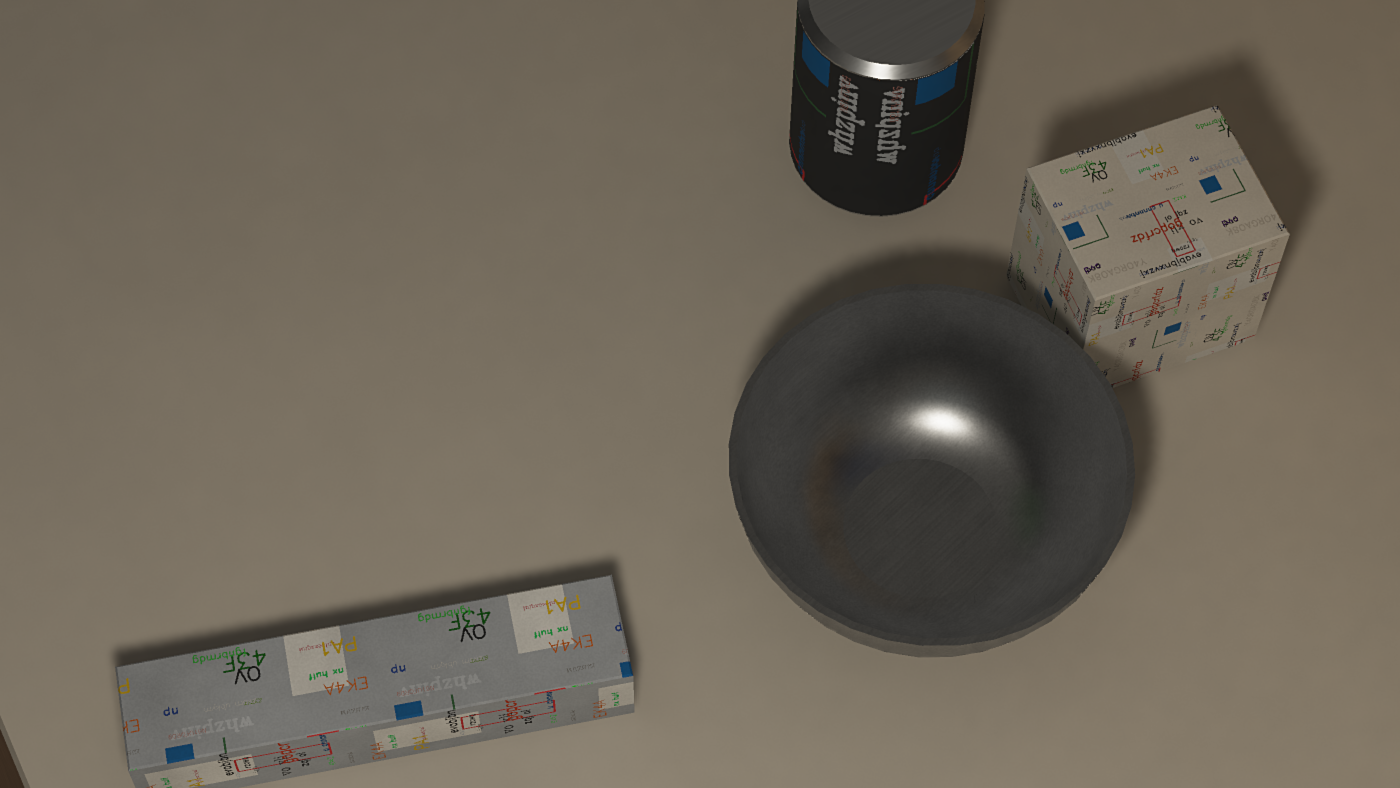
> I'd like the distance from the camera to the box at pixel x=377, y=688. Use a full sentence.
The box at pixel x=377, y=688 is at a depth of 1134 mm.
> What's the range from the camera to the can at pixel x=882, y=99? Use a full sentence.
The can at pixel x=882, y=99 lies at roughly 1195 mm from the camera.
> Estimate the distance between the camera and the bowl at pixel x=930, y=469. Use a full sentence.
The bowl at pixel x=930, y=469 is at a depth of 1216 mm.
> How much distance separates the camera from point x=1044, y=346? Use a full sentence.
Point x=1044, y=346 has a depth from the camera of 1187 mm.
